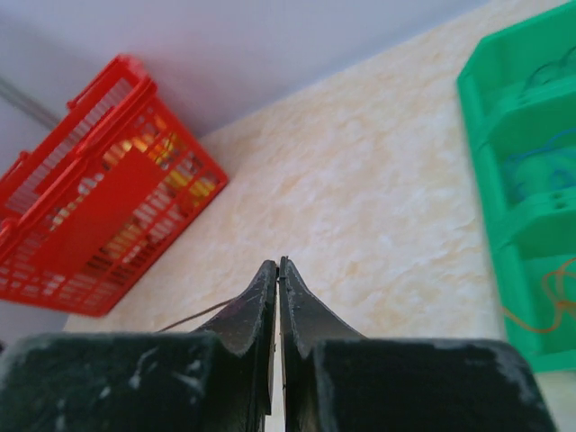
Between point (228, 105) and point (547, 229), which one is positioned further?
point (228, 105)

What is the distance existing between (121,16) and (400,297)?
0.699 metres

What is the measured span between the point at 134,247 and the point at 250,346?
637 mm

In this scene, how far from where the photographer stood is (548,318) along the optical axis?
0.291 meters

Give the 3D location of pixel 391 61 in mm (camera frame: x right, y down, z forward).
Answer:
(180, -275, 613)

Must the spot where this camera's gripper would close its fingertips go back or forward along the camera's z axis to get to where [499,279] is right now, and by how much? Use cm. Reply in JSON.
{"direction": "forward", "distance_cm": 16.0}

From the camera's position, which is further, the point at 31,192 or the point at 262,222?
the point at 31,192

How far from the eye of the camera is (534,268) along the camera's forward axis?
0.323m

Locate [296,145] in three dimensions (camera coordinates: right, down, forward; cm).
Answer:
(1.6, -13.2, 63.5)

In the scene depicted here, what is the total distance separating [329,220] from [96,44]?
61.5 cm

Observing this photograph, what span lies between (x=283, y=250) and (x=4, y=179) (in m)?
0.627

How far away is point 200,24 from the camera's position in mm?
656

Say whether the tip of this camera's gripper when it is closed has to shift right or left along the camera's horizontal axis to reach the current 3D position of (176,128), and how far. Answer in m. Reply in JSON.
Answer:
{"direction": "left", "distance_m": 0.177}

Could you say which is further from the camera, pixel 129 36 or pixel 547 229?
pixel 129 36

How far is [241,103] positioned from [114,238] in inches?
15.79

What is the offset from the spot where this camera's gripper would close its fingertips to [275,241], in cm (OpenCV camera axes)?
(-1.5, 1.4, 38.7)

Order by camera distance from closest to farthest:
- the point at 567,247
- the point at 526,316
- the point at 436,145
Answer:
the point at 526,316 < the point at 567,247 < the point at 436,145

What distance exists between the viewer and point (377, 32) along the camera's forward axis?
0.633 meters

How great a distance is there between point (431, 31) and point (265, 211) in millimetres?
419

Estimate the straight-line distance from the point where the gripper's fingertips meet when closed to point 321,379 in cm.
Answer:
11.4

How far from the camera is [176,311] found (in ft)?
1.899

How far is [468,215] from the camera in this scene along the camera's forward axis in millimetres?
390

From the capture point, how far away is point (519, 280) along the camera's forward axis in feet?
0.947

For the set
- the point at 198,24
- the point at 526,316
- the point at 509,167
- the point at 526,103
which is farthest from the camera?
the point at 198,24

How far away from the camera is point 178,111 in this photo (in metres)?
0.833

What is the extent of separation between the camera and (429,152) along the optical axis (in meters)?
0.465

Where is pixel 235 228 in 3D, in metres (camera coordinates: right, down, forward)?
(-0.090, 0.016, 0.608)
